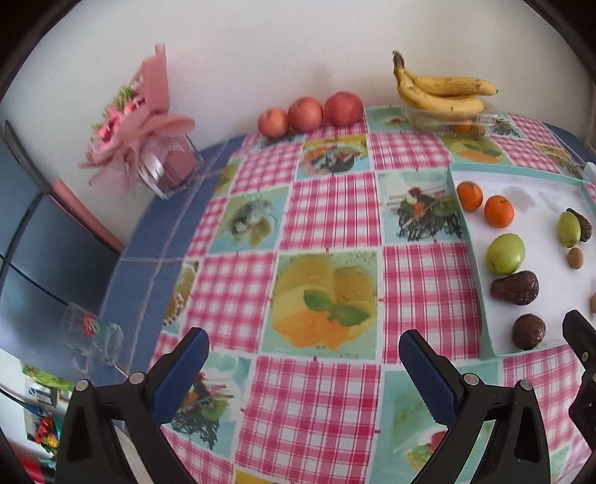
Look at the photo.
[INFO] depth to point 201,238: 34.6 centimetres
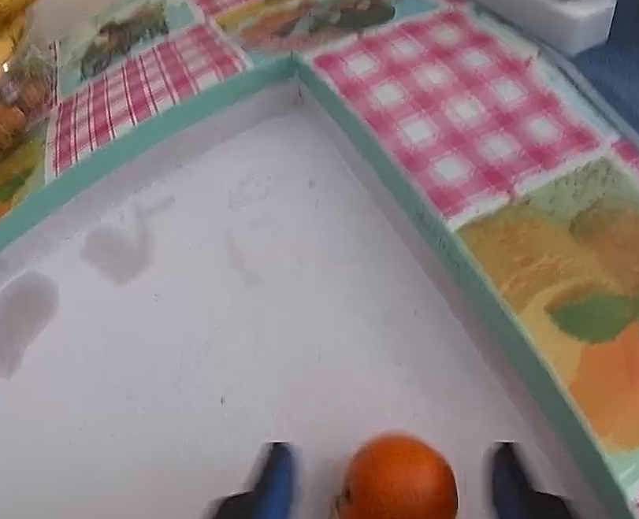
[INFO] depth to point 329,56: 24.1 centimetres
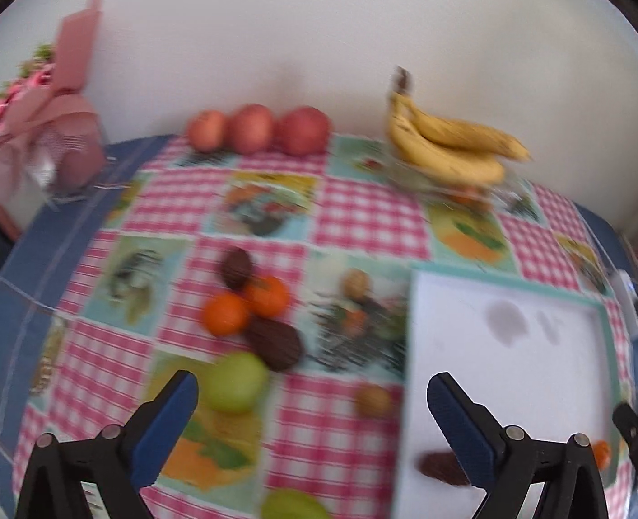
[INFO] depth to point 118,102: 38.8 centimetres
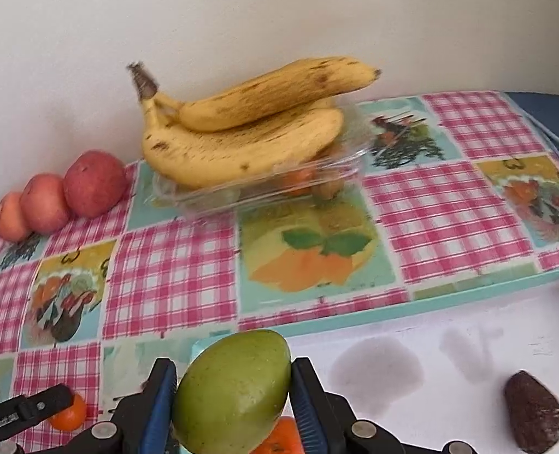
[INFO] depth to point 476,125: 33.0 centimetres
